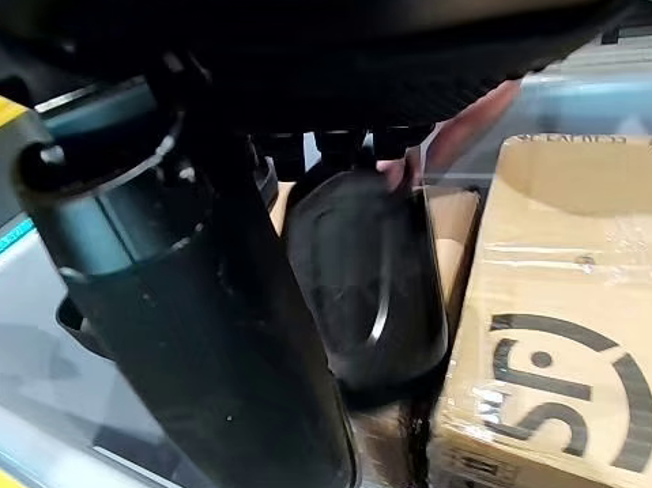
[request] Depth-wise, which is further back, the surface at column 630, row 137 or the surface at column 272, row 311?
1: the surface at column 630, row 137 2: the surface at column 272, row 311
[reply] 1
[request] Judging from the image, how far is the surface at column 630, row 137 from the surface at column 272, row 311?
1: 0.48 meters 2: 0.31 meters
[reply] 2
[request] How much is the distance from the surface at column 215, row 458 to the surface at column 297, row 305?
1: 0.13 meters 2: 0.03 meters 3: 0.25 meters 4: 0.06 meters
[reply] 2
